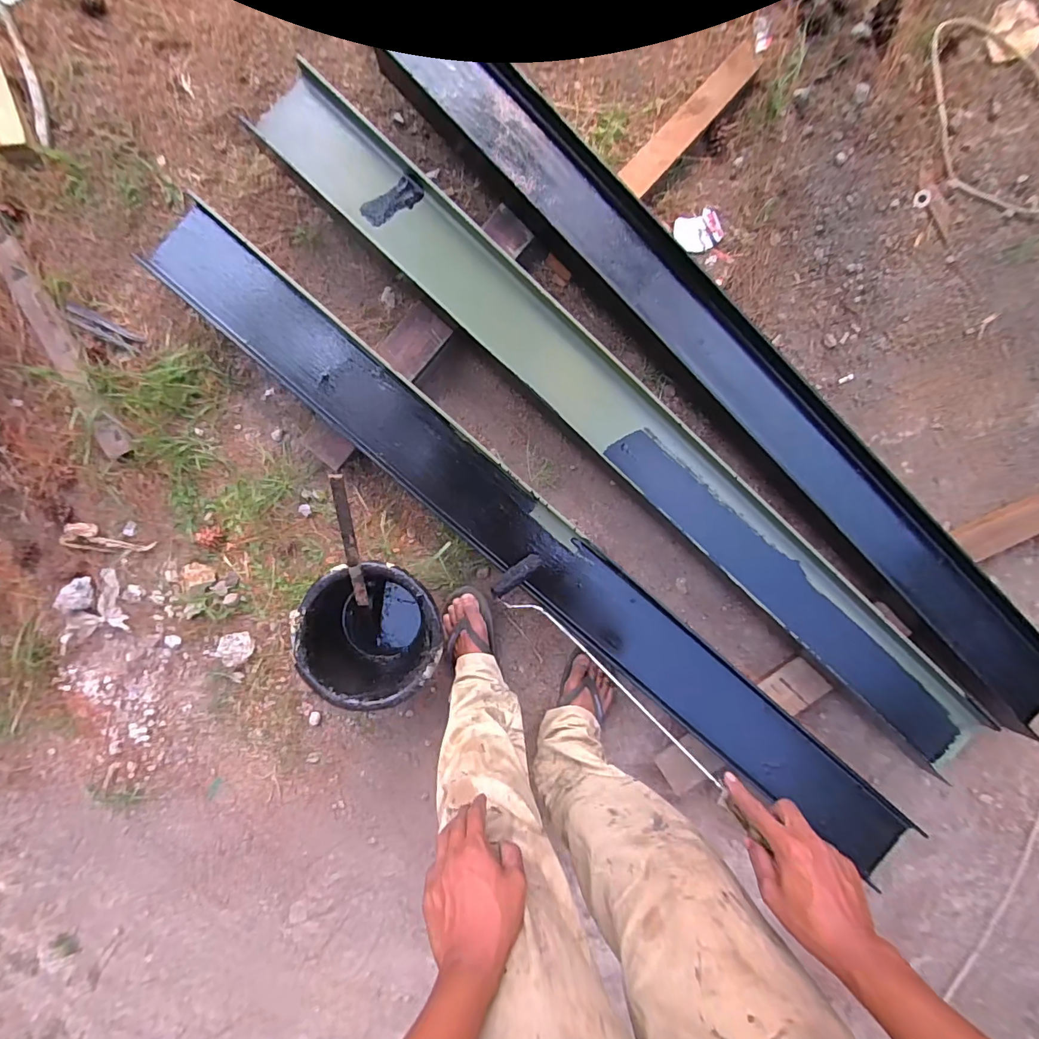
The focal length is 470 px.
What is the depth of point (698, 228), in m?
0.975
